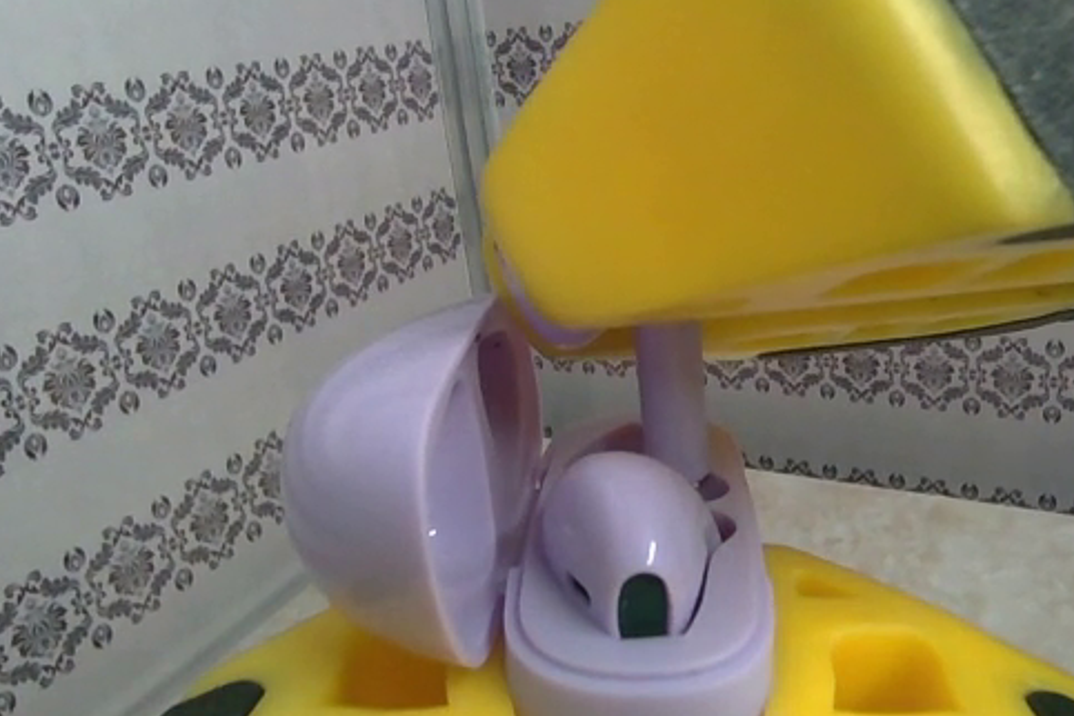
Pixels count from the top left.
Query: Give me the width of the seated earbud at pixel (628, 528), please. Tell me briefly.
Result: About 1.3 cm.
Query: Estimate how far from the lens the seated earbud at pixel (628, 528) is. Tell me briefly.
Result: Looks like 6.4 cm.
